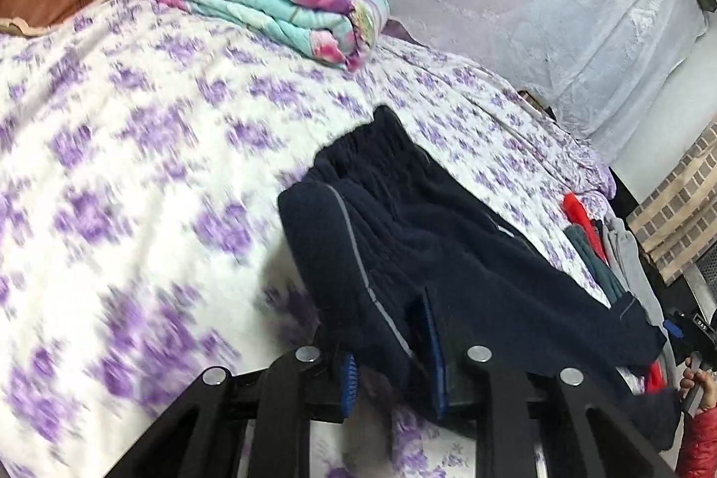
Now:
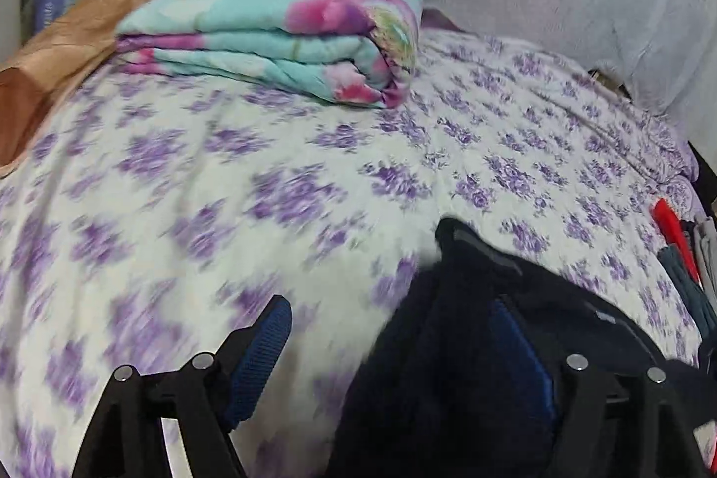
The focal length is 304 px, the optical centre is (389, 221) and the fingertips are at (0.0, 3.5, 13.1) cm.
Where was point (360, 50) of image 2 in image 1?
[339, 24]
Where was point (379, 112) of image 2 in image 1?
[341, 71]
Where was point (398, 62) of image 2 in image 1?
[363, 37]
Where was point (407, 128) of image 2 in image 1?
[360, 83]
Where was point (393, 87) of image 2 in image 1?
[356, 55]
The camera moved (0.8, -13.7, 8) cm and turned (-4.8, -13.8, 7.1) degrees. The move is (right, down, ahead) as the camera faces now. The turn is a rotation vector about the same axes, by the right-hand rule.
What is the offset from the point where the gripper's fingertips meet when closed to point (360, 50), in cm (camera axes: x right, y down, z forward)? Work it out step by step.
Match in image 1: (339, 24)
Lens distortion: too large to triangulate
Depth by eye ≈ 28.4 cm
Right of the camera ≈ -3.1 cm
Down from the camera ≈ -18.0 cm
From the fingertips = (right, down, depth) - fingertips = (-3.1, -18.0, 28.4) - (0.0, 3.5, 13.1) = (-3.1, -21.5, 15.3) cm
Between the fingers? no
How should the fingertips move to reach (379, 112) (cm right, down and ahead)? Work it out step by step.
Match in image 1: (341, 71)
Lens distortion: too large to triangulate
Depth by eye ≈ 33.0 cm
Right of the camera ≈ -1.2 cm
Down from the camera ≈ -12.4 cm
From the fingertips = (right, down, depth) - fingertips = (-1.2, -12.4, 33.0) - (0.0, 3.5, 13.1) = (-1.2, -15.9, 19.9) cm
Between the fingers? no
